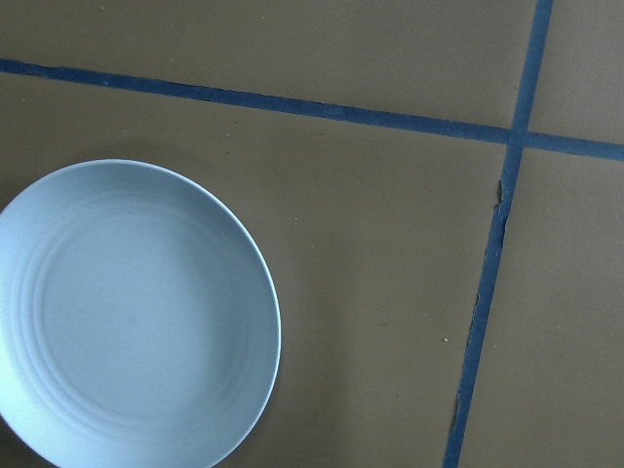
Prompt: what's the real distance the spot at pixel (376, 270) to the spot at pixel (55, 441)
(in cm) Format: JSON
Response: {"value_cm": 26.4}

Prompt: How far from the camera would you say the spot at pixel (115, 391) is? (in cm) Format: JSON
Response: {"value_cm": 33.4}

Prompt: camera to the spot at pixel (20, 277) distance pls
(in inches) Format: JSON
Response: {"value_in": 12.7}

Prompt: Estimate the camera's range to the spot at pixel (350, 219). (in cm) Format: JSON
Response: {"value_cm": 31.1}

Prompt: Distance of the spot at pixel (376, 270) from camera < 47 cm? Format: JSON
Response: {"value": true}

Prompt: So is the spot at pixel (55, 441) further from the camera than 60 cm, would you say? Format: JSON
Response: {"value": false}

